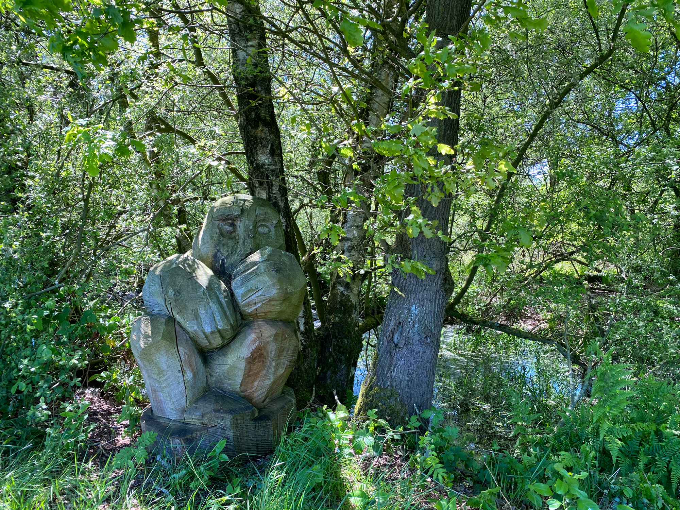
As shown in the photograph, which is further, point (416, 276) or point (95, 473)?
point (416, 276)

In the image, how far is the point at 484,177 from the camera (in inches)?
104

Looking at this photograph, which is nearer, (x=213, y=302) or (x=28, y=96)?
(x=213, y=302)

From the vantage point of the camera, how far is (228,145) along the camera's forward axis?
242 inches

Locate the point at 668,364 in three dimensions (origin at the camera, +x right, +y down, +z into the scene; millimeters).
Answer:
(3518, 1172, 4797)

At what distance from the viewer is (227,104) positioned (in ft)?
17.1

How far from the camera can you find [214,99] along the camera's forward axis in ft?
20.1

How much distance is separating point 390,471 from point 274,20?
4.12 m

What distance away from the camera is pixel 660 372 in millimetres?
4781

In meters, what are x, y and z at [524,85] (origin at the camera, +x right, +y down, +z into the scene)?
(2.19, -2.01, 5.31)

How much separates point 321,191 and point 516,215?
2224 mm

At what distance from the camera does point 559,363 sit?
6.42 meters

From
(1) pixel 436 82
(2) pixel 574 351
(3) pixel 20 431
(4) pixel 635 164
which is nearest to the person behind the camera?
(1) pixel 436 82

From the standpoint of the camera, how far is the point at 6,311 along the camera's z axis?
356cm

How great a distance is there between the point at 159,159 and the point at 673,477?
5077 millimetres

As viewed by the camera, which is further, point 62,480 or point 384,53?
point 384,53

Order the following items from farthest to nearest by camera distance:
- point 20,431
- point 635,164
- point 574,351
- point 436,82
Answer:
1. point 574,351
2. point 635,164
3. point 20,431
4. point 436,82

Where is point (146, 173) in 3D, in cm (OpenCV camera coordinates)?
(-187, -78, 430)

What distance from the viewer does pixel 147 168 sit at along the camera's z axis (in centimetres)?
434

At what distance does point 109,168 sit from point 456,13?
11.5 feet

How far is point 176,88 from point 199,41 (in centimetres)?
73

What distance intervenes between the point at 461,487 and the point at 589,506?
49.1 inches

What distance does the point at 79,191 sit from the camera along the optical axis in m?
4.62
